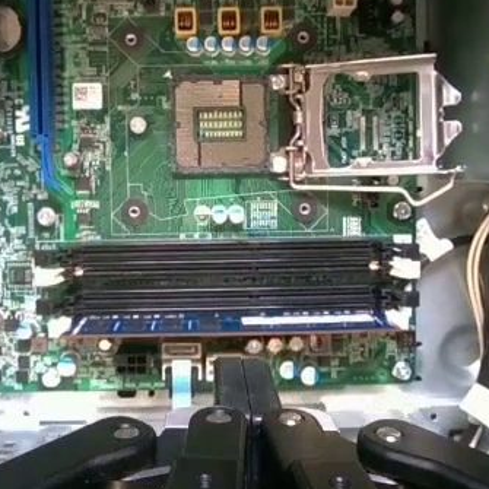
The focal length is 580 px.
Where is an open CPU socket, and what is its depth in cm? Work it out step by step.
Pixel: (218, 126)
Opposite edges: (220, 79), (220, 172)
Apparent size = 172 - 79 = 93 px
Real size ~ 4.0 cm
Distance from the camera = focal length * real size / apparent size = 580 * 4.0 / 93 = 24.9 cm
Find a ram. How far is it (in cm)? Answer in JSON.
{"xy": [215, 320], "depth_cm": 23.9}
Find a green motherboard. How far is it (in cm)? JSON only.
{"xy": [99, 32], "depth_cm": 24.9}
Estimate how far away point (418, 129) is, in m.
0.24
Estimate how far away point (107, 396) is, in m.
0.27
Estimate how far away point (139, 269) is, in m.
0.25
